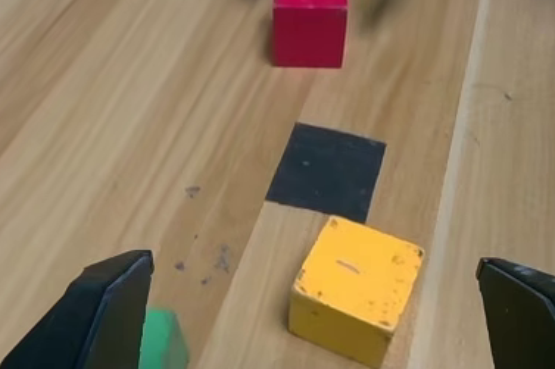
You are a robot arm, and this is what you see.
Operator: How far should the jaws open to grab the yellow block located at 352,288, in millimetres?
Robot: 38 mm.
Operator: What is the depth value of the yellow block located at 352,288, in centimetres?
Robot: 20.6 cm.
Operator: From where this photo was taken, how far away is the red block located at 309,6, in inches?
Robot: 11.6 in.
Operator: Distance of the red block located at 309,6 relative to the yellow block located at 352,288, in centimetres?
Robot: 16.5 cm.
